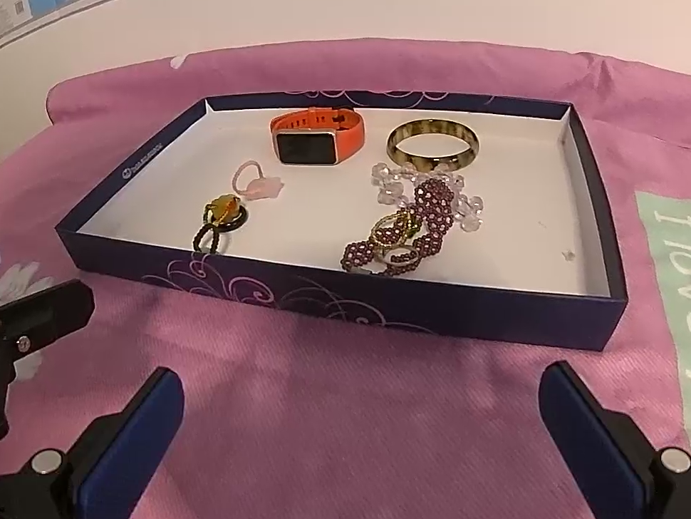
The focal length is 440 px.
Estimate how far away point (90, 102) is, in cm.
48.9
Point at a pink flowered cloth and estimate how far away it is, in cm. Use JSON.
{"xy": [362, 503], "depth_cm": 12.8}
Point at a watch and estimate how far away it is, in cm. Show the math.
Pixel: (318, 133)
Edges: (272, 136), (364, 136)
Size in the image = 364 - 272 = 92 px
Actual size ≈ 6.2 cm
Depth = focal length * actual size / size in the image = 440 * 6.2 / 92 = 29.7 cm
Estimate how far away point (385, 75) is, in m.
0.379
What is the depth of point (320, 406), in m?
0.158
